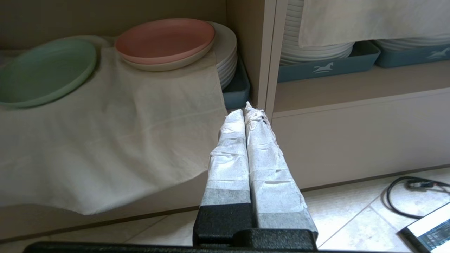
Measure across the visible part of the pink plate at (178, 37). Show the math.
Actual size ≈ 17.8 cm
Endpoints: (116, 50), (214, 31)
Apparent size = √((214 − 116)² + (50 − 31)²) = 100 px
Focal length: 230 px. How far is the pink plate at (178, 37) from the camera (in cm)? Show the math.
Distance = focal length × actual size ÷ apparent size = 230 × 17.8 ÷ 100 = 40.9 cm
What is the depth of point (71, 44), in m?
0.480
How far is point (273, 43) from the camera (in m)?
0.297
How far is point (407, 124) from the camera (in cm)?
50.0
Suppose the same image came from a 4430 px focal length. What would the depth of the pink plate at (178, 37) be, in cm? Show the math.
Distance = focal length × actual size ÷ apparent size = 4430 × 17.8 ÷ 100 = 788.5 cm
